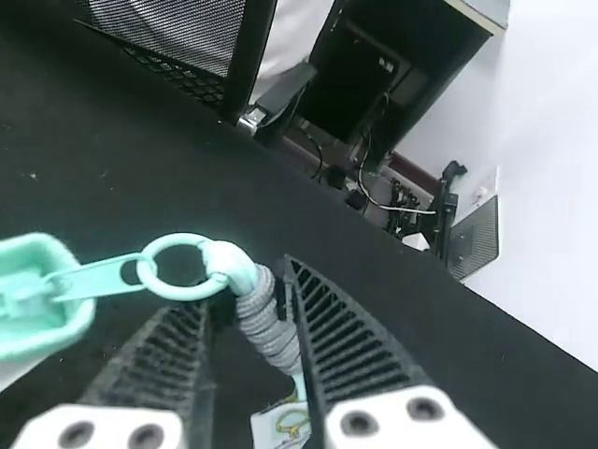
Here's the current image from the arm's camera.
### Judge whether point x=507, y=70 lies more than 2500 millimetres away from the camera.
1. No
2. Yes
1

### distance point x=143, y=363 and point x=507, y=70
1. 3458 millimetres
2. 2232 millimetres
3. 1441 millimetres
3

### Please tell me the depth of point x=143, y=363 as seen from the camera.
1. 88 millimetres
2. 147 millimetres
1

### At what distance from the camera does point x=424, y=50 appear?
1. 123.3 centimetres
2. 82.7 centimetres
1

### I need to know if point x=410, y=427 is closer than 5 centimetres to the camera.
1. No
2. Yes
1

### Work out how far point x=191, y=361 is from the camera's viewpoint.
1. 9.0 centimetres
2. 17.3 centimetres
1

